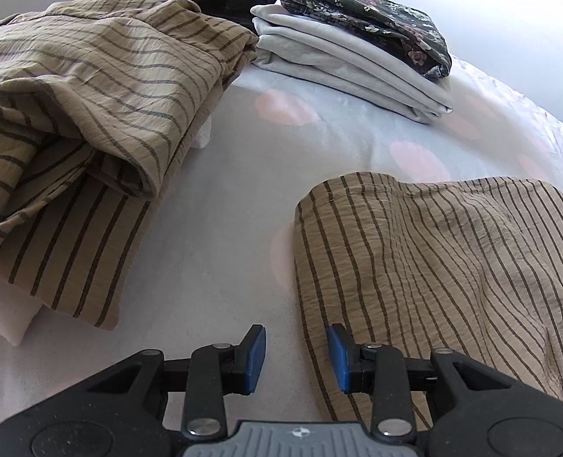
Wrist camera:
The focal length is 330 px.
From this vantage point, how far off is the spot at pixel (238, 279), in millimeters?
Around 187 millimeters
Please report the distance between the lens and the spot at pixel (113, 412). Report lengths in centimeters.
Around 5.7 centimeters
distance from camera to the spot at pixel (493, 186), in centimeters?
Around 29.8 centimeters
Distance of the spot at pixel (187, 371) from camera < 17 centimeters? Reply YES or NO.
YES
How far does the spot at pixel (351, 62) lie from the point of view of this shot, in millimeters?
Around 341 millimeters
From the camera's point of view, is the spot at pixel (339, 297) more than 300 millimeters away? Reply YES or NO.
NO
